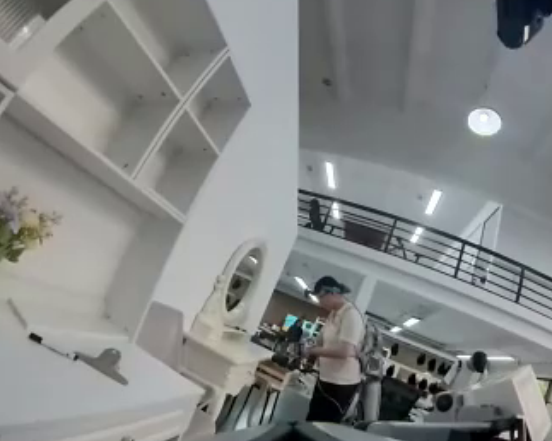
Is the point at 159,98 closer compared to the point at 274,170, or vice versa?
the point at 159,98

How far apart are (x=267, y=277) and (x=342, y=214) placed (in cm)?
324.8

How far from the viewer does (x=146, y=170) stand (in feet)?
3.54

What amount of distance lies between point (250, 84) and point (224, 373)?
5.661ft

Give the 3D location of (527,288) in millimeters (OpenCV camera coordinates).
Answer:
(4724, 926, 3538)

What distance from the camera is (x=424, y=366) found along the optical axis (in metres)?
4.05

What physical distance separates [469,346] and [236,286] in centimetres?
568.0

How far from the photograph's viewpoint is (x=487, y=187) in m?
4.29

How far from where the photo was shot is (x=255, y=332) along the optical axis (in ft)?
8.23

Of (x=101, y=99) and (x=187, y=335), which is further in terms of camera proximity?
(x=187, y=335)

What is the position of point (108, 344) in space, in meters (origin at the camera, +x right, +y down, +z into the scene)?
(-0.583, 0.384, 0.729)

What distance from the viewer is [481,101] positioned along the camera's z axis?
3697 mm

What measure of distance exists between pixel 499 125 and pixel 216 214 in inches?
179.05

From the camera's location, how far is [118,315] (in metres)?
0.92

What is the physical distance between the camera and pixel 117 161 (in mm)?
833

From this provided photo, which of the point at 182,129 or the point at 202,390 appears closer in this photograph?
the point at 202,390

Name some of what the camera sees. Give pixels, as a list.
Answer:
- pen (40, 341)

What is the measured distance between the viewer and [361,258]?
176.42 inches
